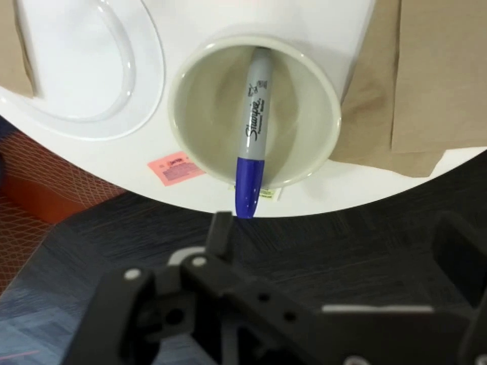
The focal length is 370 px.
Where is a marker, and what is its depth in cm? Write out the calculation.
Location: (260, 71)
Edges: (241, 131), (266, 134)
Span in pixels = √((266 - 241)² + (134 - 131)²) = 25 px
Actual span ≈ 2.0 cm
Distance = focal length · actual span / span in pixels = 370 · 2.0 / 25 = 29.6 cm
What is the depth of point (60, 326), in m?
2.316
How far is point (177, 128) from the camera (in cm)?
29.7
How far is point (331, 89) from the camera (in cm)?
25.7
